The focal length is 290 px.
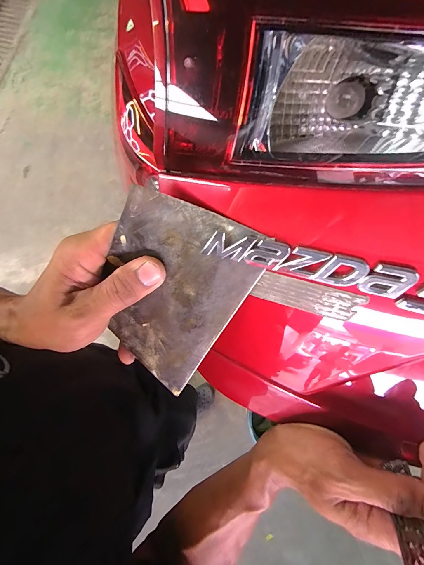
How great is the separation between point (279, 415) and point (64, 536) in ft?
1.310

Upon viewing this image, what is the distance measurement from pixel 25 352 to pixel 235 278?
44.5 cm

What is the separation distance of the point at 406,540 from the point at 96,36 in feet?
8.622

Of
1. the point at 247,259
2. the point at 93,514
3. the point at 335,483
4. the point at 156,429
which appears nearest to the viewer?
the point at 247,259

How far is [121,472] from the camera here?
0.451 metres

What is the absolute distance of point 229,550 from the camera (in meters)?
0.297

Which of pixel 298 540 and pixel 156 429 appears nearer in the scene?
pixel 156 429

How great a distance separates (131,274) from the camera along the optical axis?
0.193 metres

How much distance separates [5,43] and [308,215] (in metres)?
2.890

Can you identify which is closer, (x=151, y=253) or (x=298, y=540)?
(x=151, y=253)

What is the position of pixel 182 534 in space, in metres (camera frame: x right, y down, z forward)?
(-0.033, 0.282, 0.319)

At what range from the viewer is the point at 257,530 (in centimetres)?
135.7

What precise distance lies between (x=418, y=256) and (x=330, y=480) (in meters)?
0.169

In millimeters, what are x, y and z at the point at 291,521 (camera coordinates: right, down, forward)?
(360, 1085, 1291)

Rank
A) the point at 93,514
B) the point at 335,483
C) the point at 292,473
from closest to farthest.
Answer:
1. the point at 335,483
2. the point at 292,473
3. the point at 93,514

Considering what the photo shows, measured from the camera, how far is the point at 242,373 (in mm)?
243

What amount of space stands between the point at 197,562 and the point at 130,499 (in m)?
0.181

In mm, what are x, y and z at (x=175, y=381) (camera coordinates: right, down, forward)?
(-29, 78, 226)

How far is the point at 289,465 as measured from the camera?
23.5 centimetres

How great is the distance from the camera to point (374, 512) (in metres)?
0.202

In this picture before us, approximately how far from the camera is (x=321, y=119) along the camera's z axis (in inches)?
7.90

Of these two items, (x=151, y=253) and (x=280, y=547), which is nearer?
(x=151, y=253)

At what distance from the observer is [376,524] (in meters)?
0.199
